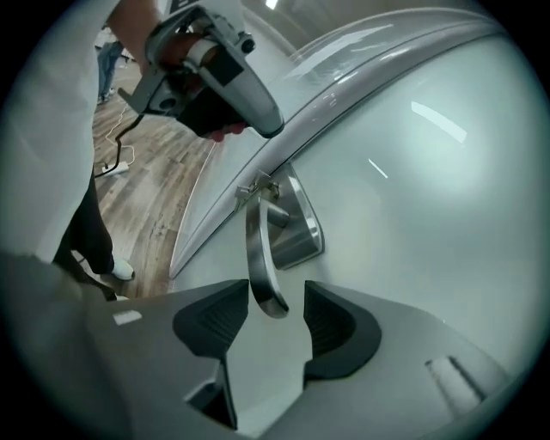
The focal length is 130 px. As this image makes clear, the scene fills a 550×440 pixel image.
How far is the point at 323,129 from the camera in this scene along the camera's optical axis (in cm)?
19.3

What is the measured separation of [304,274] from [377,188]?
0.128 metres

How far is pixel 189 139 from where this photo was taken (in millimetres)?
1119

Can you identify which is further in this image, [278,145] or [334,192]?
[278,145]

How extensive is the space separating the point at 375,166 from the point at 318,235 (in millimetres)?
106

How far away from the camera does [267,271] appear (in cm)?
8.4

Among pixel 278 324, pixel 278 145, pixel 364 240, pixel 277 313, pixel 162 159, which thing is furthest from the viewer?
pixel 162 159

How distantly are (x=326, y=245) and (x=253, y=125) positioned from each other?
142 mm

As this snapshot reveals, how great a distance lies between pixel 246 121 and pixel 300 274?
7.11 inches

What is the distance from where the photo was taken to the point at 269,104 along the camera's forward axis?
0.281 ft

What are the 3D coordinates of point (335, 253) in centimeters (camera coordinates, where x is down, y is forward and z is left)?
(3.9, 12.9, -6.3)

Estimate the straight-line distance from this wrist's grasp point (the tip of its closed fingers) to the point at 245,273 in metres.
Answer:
0.144

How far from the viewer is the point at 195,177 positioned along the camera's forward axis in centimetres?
112.6

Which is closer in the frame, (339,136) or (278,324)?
(278,324)

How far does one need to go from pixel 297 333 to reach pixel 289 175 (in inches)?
8.64

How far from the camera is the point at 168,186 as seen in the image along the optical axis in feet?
3.052

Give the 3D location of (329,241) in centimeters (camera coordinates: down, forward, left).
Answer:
(2.8, 13.8, -6.0)

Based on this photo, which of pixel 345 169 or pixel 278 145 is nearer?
pixel 345 169

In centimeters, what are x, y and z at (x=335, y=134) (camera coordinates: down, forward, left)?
(-13.4, 18.0, -9.6)

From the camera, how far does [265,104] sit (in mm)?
85

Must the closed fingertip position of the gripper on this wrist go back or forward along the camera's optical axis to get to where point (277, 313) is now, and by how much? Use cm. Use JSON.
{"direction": "back", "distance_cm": 2.1}

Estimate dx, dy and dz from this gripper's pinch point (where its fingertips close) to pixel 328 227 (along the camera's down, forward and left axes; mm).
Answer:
(-41, 39, -68)

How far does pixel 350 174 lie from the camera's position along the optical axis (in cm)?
14.5

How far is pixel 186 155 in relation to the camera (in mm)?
1084

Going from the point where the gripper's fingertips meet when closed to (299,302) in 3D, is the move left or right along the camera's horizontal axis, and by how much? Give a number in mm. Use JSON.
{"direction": "right", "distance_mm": 34}

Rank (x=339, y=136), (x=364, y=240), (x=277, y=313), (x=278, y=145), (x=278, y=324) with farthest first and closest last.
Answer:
1. (x=278, y=145)
2. (x=339, y=136)
3. (x=278, y=324)
4. (x=364, y=240)
5. (x=277, y=313)

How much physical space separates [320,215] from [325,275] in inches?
2.82
